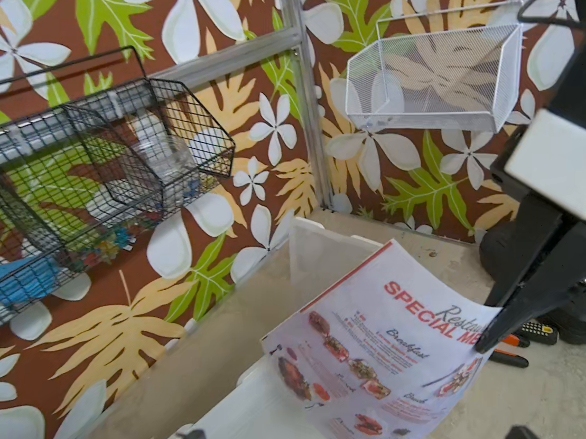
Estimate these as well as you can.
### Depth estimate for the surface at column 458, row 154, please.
69.9 cm

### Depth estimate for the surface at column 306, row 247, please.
54.3 cm

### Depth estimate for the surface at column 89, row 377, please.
61.8 cm

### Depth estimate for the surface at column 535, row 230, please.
15.5 cm

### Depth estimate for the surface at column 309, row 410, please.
27.5 cm

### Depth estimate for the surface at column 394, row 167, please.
82.3 cm

